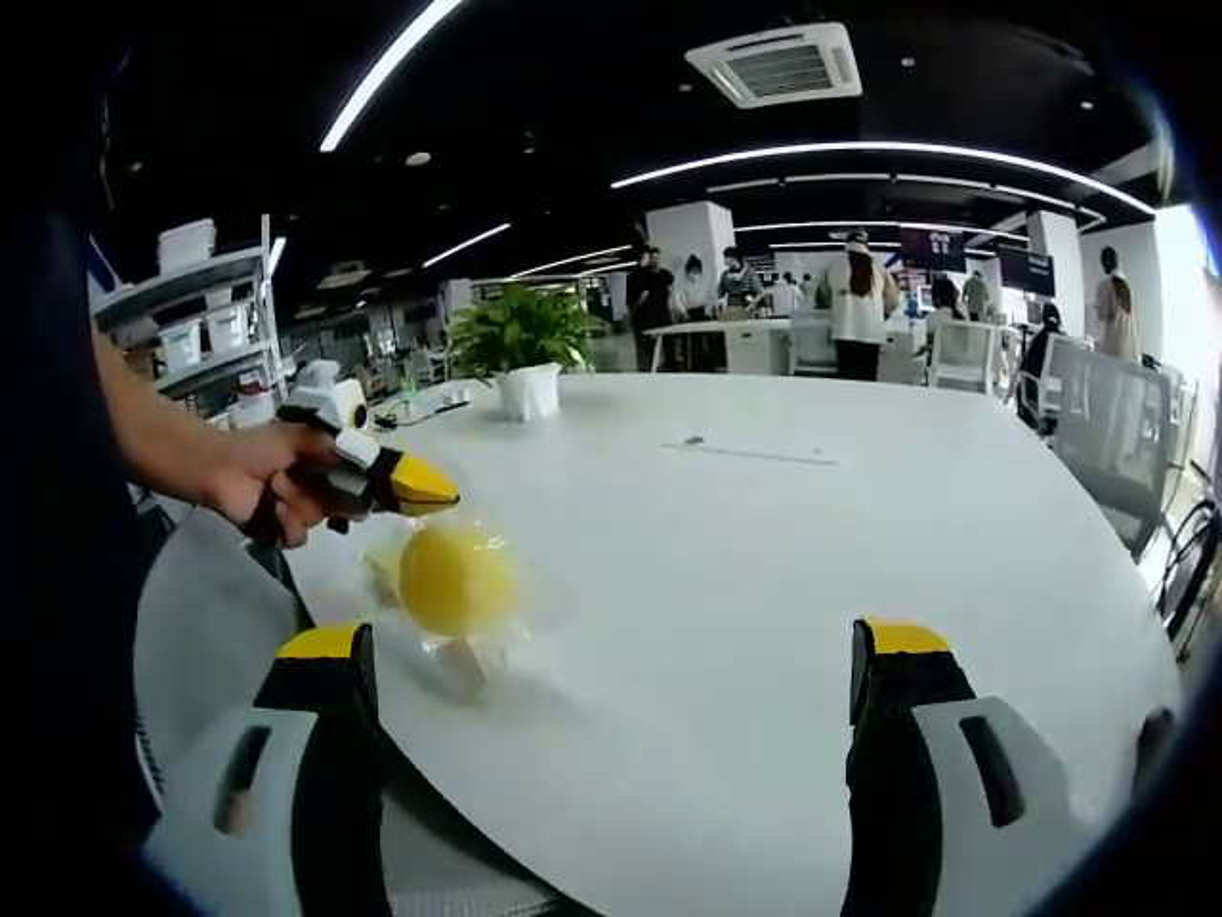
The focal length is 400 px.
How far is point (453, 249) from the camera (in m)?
5.249
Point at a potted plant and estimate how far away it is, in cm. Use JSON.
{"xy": [516, 339], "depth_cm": 82.7}
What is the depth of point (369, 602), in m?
0.342
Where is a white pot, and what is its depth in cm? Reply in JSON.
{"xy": [527, 390], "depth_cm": 91.2}
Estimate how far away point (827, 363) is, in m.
2.861
